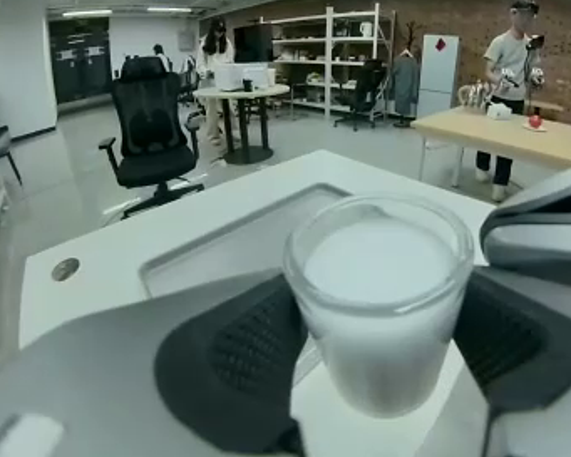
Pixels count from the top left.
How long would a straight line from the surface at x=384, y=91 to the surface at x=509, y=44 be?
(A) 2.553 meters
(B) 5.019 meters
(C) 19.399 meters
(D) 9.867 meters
A

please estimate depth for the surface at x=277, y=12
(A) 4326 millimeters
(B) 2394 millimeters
A

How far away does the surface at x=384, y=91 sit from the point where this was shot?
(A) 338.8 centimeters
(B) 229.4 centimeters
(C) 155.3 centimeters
A

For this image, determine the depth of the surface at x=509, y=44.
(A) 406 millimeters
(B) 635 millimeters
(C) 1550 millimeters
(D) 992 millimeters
D

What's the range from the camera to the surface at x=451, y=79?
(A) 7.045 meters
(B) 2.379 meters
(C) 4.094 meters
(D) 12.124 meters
B

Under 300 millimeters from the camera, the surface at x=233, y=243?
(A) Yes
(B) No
B

